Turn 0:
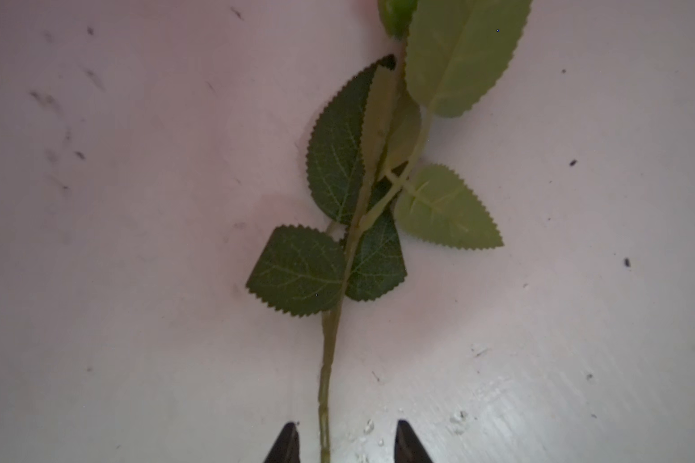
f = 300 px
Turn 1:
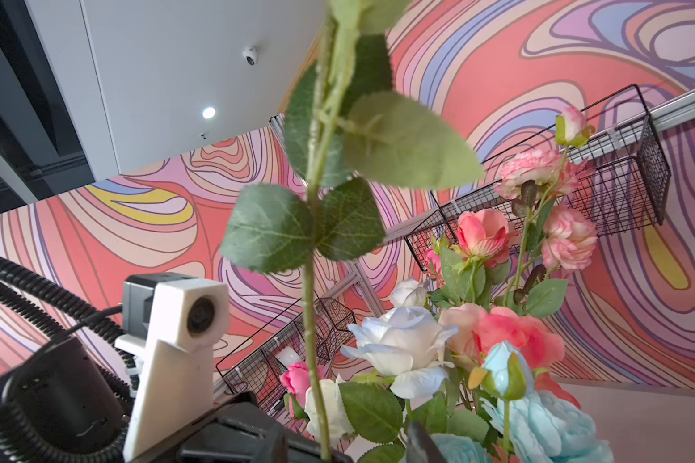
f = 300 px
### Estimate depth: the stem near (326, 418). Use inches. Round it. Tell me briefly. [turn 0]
The stem near (326, 418) sits 5 inches from the camera.

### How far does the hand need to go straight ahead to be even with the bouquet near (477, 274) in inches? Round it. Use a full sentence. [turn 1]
The forward distance from the fingertips along the gripper's pointing direction to the bouquet near (477, 274) is 12 inches.

